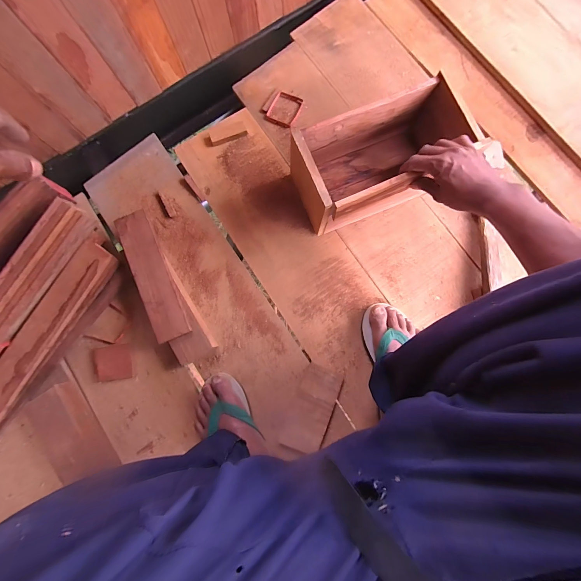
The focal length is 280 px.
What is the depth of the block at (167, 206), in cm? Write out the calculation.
Edges: (161, 192), (173, 218)
True size ≈ 6.2 cm
Apparent size = √((173 − 161)² + (218 − 192)²) = 29 px
Distance = focal length × true size / apparent size = 280 × 6.2 / 29 = 59.9 cm
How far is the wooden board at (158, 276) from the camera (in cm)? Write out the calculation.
Edges: (128, 215), (176, 338)
True size ≈ 25.7 cm
Apparent size = √((176 − 128)² + (338 − 215)²) = 132 px
Distance = focal length × true size / apparent size = 280 × 25.7 / 132 = 54.5 cm
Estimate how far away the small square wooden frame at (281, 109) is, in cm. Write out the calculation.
Edges: (291, 94), (276, 124)
True size ≈ 7.5 cm
Apparent size = √((291 − 276)² + (124 − 94)²) = 34 px
Distance = focal length × true size / apparent size = 280 × 7.5 / 34 = 61.8 cm
